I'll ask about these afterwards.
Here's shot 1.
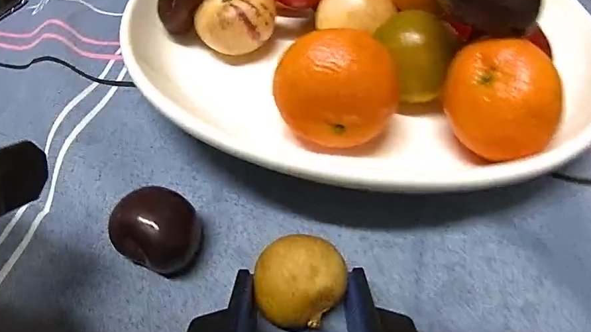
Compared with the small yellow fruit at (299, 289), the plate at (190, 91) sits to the left in the photo.
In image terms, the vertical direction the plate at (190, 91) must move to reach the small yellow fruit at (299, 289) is down.
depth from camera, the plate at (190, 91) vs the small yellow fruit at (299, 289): farther
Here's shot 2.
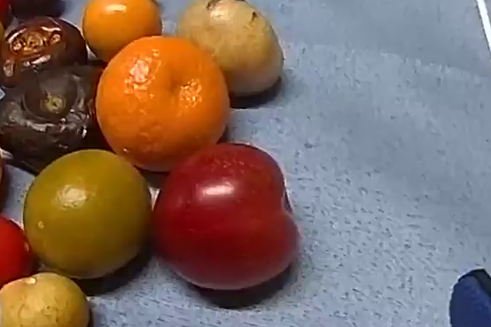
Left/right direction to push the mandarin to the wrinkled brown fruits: left.
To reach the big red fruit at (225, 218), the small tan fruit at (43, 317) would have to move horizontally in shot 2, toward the right.
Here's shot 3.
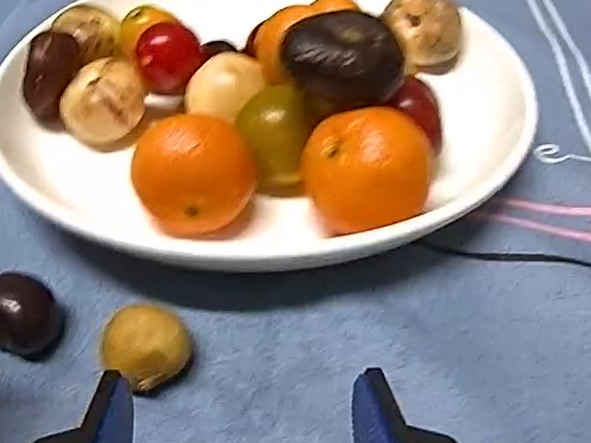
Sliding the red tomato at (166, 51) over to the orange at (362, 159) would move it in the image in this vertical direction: down.
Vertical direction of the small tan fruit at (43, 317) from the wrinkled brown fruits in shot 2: down
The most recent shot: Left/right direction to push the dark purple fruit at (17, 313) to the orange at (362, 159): right.
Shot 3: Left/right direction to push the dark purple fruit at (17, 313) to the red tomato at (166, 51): right.
